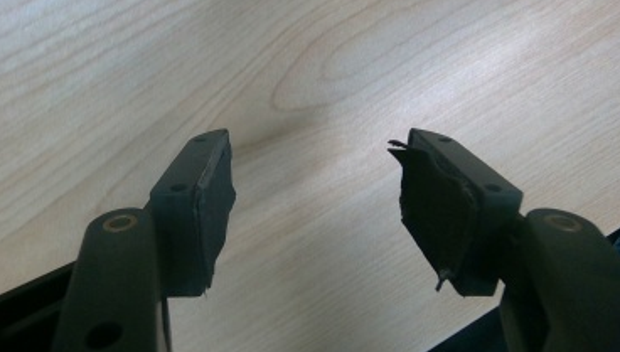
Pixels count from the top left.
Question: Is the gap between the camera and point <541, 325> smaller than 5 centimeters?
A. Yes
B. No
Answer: B

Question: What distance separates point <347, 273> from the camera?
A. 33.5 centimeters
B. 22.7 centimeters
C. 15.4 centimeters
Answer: C

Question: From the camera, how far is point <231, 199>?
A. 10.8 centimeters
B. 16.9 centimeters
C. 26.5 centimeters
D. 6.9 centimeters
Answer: A

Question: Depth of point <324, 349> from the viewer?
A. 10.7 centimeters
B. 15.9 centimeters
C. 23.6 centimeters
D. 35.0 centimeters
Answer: B

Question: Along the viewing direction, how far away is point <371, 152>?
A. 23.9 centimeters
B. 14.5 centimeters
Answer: B

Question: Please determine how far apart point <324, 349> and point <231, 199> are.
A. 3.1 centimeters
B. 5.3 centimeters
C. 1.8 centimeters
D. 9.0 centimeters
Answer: D

